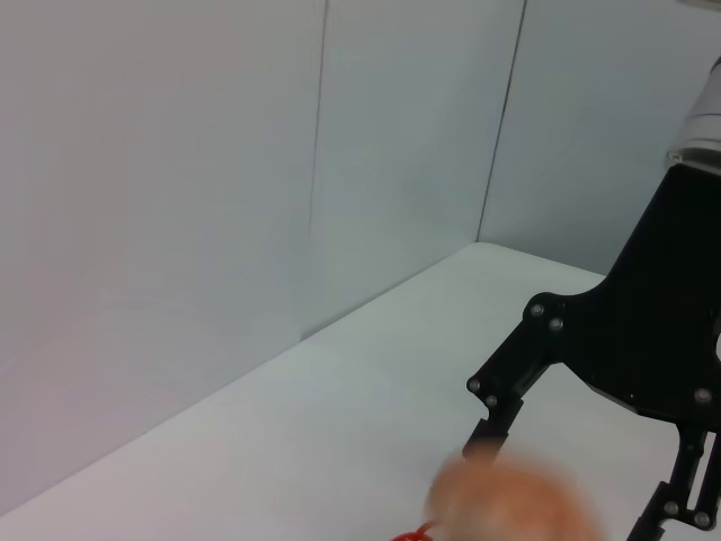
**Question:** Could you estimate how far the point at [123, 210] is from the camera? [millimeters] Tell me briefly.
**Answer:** 404 mm.

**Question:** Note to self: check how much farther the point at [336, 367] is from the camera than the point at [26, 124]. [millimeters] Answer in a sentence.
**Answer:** It's 240 mm farther away.

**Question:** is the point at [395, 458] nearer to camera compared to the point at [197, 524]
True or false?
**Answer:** false

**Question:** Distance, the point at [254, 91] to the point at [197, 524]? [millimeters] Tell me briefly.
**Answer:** Straight line: 278 mm.

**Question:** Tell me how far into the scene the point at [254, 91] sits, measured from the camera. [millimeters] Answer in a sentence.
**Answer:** I'd say 466 mm.

